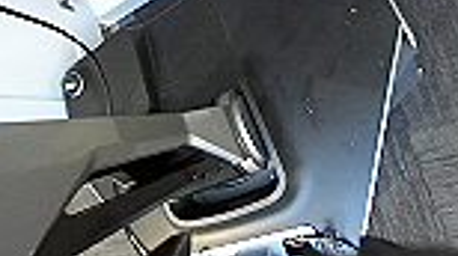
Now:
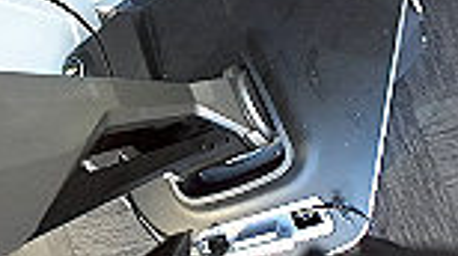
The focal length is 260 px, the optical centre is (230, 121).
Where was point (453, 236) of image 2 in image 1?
out of view
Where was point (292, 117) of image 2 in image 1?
[286, 144]
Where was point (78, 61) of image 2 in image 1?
[78, 76]
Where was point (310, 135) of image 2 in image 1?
[304, 164]
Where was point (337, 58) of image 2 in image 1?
[332, 87]
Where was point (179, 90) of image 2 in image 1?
[173, 122]
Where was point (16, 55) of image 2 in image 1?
[16, 67]
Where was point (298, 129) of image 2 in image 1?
[292, 157]
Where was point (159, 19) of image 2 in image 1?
[159, 37]
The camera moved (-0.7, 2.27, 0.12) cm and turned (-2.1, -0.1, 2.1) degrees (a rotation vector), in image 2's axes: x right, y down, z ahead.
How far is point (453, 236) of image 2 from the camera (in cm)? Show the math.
Match in image 1: out of view, so can't triangulate
Depth ≈ 59.1 cm
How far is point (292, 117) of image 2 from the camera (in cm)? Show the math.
Match in image 1: (286, 144)
Lens distortion: small
With the camera's turn undone = (286, 144) rotated by (2.1, 0.1, -2.1) degrees = (287, 132)
Parallax in y = 132 - 117 = 15 px
Pixels from centre = 132 - 121 = 11 px
Depth = (focal length · move down - pixels from centre · move ahead) / parallax = (260 · 2.27 - 11 · 0.12) / 15 = (590.2 - 1.32) / 15 = 588.88 / 15 = 39.3 cm
